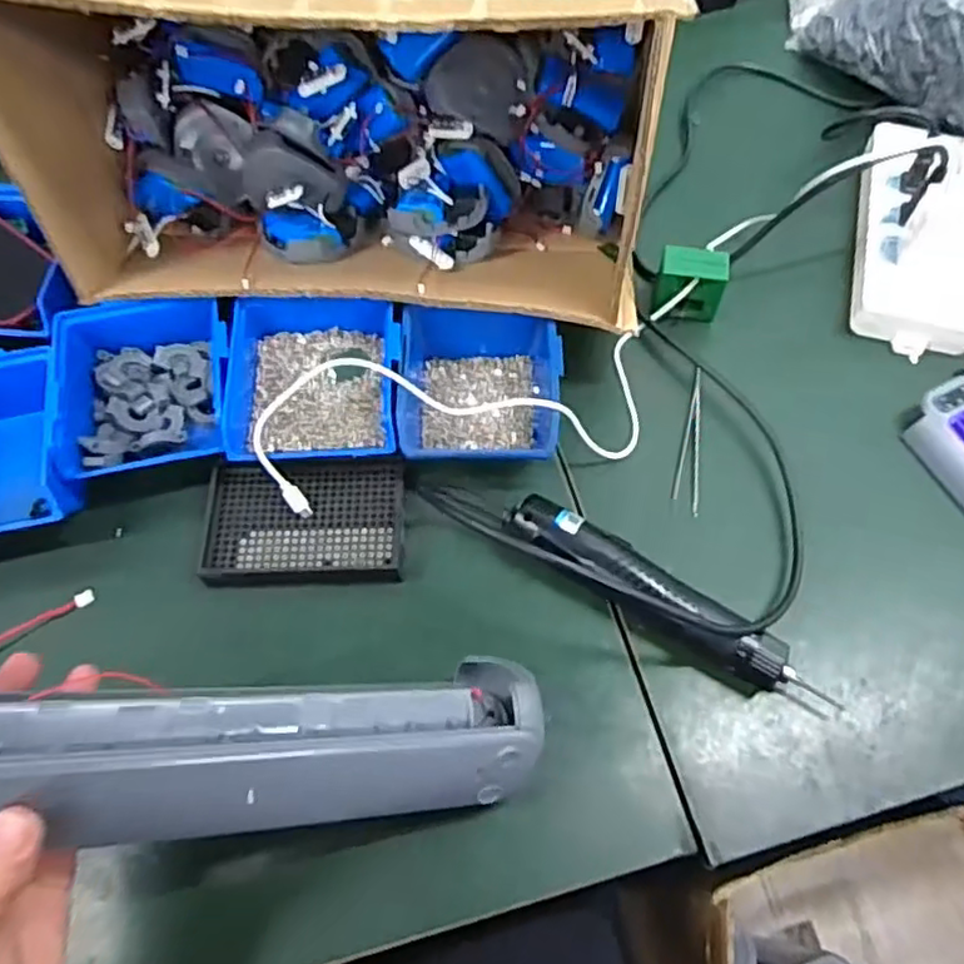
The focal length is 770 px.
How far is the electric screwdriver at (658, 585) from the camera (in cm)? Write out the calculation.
Opposite edges: (517, 505), (835, 708)
Actual size across the line of sight ≈ 25.0 cm
Apparent size = sqrt((835 - 517)^2 + (708 - 505)^2) = 377 px
Depth = focal length * actual size / apparent size = 770 * 25.0 / 377 = 51.1 cm
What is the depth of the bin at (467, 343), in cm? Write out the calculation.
Opposite edges: (394, 390), (561, 390)
Actual size across the line of sight ≈ 12.5 cm
Apparent size = 561 - 394 = 167 px
Depth = focal length * actual size / apparent size = 770 * 12.5 / 167 = 57.6 cm
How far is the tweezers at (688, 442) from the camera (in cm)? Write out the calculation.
Opposite edges: (697, 370), (692, 515)
Actual size across the line of sight ≈ 11.0 cm
Apparent size = sqrt((697 - 692)^2 + (515 - 370)^2) = 145 px
Depth = focal length * actual size / apparent size = 770 * 11.0 / 145 = 58.4 cm
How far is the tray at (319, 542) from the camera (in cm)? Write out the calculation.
Opposite edges: (204, 524), (404, 519)
Actual size across the line of sight ≈ 14.0 cm
Apparent size = sqrt((404 - 204)^2 + (524 - 519)^2) = 200 px
Depth = focal length * actual size / apparent size = 770 * 14.0 / 200 = 53.9 cm
